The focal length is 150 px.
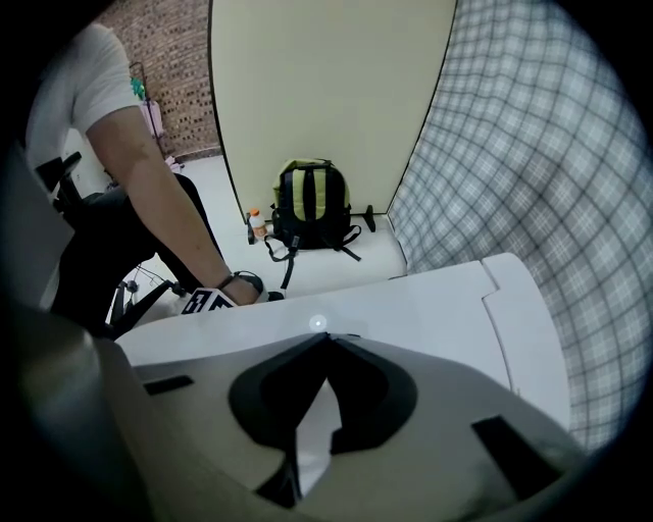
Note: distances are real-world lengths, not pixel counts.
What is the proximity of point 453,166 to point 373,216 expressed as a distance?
0.560 metres

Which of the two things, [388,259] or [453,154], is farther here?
[388,259]

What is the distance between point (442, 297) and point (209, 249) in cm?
33.2

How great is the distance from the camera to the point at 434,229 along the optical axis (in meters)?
0.497

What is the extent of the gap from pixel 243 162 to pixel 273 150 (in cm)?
14.1

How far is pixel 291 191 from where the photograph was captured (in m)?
0.506

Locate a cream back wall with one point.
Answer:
[328, 92]

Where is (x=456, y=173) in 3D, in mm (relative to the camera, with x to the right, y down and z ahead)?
(438, -291, 381)

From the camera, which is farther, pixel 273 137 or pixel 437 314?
pixel 273 137

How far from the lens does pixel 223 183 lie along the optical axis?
3.573ft

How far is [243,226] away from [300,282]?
1.631 feet

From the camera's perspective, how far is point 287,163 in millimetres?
467

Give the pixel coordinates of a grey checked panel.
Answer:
(531, 152)

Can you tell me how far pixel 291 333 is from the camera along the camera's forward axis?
112 millimetres

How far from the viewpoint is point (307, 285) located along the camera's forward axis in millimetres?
653

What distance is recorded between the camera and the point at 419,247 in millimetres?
584

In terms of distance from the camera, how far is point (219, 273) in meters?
0.239

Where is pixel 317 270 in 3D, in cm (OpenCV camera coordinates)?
(-3.8, 4.7, 69.7)
